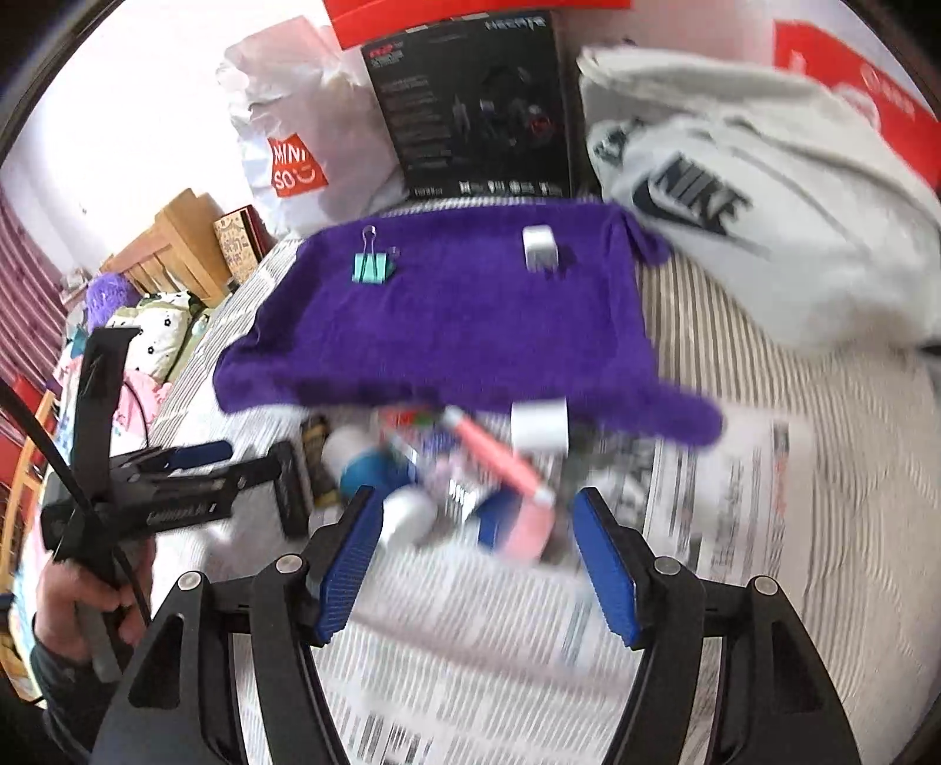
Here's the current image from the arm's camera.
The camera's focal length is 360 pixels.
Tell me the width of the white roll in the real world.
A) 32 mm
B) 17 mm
A
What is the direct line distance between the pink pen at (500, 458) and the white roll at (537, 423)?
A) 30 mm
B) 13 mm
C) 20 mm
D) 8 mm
A
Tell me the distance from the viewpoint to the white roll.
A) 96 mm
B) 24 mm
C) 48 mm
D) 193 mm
D
